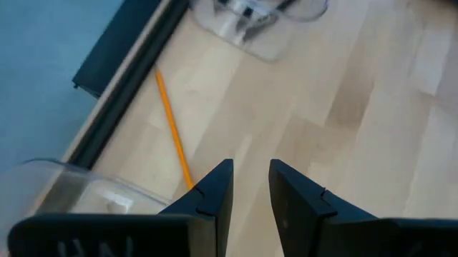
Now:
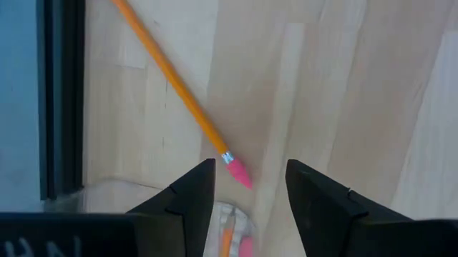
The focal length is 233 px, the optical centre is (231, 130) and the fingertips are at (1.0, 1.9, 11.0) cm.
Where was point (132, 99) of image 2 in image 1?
[145, 144]
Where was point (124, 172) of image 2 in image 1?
[120, 182]
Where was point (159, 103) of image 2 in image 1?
[161, 152]
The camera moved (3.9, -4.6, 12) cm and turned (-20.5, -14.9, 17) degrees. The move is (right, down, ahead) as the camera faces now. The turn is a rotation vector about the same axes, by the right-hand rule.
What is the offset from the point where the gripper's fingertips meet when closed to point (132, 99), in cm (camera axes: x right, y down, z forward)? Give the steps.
Same point in image 1: (145, 144)
Lens distortion: small
Without the rotation = (145, 144) rotated by (20.5, 14.9, -17) degrees = (203, 76)
Parallax in x = 203 - 132 = 71 px
Pixels from centre = 203 - 231 = -28 px
Depth = (focal length · move right - pixels from centre · move ahead) / parallax = (233 · 3.9 - (-28) · 12) / 71 = (908.7 - (-336)) / 71 = 1244.7 / 71 = 17.5 cm
Right of the camera = (x - centre x) · depth / focal length = (132 - 231) · 17.5 / 233 = -7.4 cm
Down from the camera = (y - centre y) · depth / focal length = (99 - 130) · 17.5 / 233 = -2.3 cm
Offset = (right, down, depth) - fingertips = (-7.4, -2.3, 17.5) - (1.0, 1.9, 11.0) = (-8.4, -4.2, 6.5) cm
Between the fingers? no
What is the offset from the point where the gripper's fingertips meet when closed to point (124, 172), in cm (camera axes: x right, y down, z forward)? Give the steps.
Same point in image 1: (120, 182)
Lens distortion: small
Without the rotation = (120, 182) rotated by (20.5, 14.9, -17) degrees = (195, 116)
Parallax in x = 195 - 124 = 71 px
Pixels from centre = 195 - 231 = -36 px
Depth = (focal length · move right - pixels from centre · move ahead) / parallax = (233 · 3.9 - (-36) · 12) / 71 = (908.7 - (-432)) / 71 = 1340.7 / 71 = 18.9 cm
Right of the camera = (x - centre x) · depth / focal length = (124 - 231) · 18.9 / 233 = -8.7 cm
Down from the camera = (y - centre y) · depth / focal length = (172 - 130) · 18.9 / 233 = 3.4 cm
Offset = (right, down, depth) - fingertips = (-8.7, 3.4, 18.9) - (1.0, 1.9, 11.0) = (-9.7, 1.5, 7.9) cm
Between the fingers? no
